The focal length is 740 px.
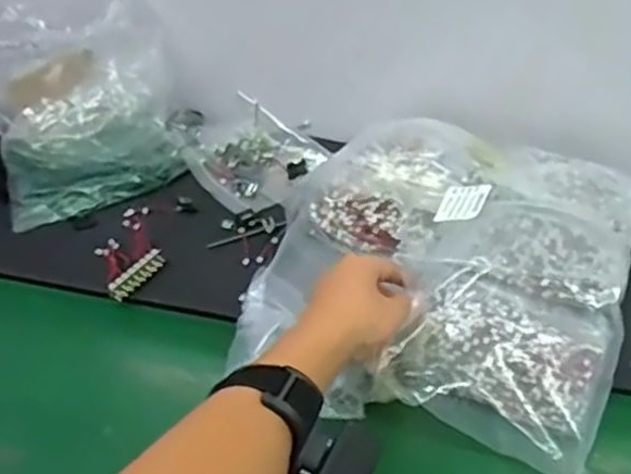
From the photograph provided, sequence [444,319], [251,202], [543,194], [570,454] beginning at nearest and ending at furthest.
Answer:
1. [570,454]
2. [444,319]
3. [543,194]
4. [251,202]

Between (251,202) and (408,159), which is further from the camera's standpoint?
(251,202)

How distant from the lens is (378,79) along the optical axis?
2.992 feet

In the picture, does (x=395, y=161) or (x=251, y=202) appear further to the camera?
(x=251, y=202)

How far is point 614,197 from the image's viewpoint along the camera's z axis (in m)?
0.657

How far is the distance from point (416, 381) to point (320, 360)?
0.292 feet

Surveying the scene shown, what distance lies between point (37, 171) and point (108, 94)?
10.4 centimetres

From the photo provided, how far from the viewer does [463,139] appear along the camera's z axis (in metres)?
0.689

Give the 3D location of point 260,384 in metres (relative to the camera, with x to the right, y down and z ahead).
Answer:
(-0.029, 0.079, 0.408)

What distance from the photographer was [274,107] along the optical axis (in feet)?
2.997

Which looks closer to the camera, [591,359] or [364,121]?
[591,359]

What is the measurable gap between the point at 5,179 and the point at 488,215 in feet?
1.576

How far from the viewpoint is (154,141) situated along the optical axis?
814 mm

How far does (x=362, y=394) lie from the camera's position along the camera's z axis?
0.556 m

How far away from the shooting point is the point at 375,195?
675 millimetres

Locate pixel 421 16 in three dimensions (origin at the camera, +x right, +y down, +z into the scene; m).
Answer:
(0.130, -0.269, 0.900)

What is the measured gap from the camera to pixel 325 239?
2.327 feet

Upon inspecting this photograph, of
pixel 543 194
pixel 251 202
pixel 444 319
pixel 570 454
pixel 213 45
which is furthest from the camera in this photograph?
pixel 213 45

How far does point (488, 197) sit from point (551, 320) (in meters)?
0.129

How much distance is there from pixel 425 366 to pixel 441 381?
0.017m

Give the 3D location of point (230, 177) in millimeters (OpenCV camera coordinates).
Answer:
(-89, -63, 809)

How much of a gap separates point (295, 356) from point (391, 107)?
52.6 cm

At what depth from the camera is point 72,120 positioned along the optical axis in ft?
2.548
